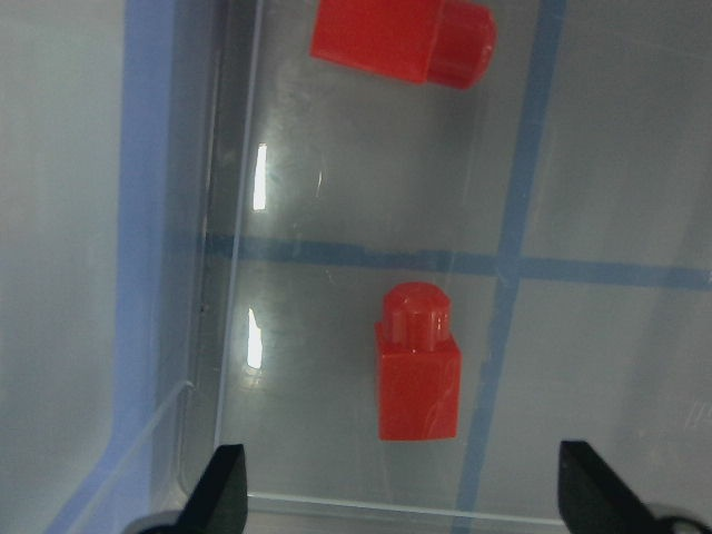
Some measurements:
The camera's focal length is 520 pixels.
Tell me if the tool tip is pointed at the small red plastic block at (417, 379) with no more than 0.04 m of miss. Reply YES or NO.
YES
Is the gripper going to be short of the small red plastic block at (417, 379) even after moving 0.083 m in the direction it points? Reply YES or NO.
NO
